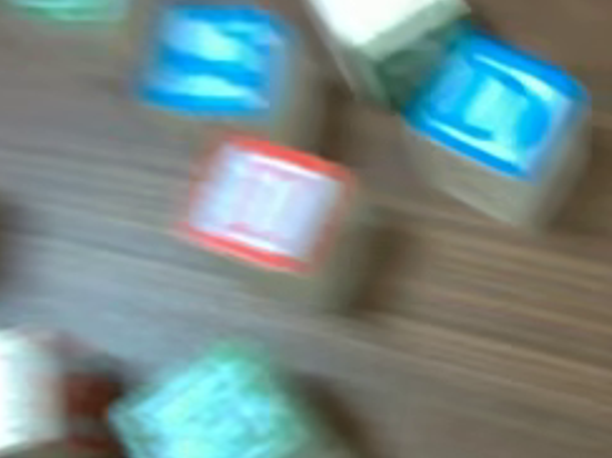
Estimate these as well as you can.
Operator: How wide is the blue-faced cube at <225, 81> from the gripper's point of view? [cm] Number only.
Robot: 4.5
